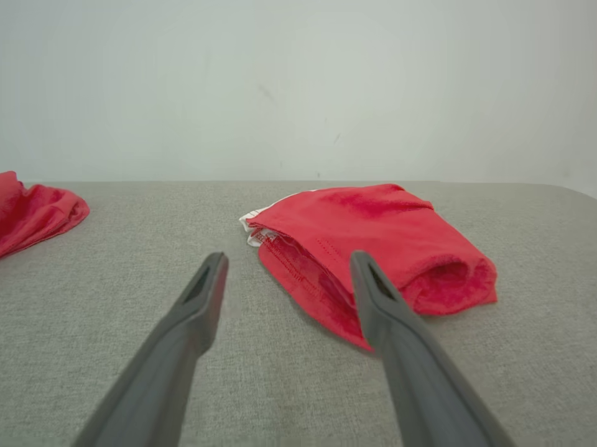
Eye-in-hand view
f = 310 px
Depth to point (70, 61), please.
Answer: 48.6 cm
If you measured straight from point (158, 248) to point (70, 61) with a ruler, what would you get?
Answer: 46.7 cm
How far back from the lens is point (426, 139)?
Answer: 73.3 cm
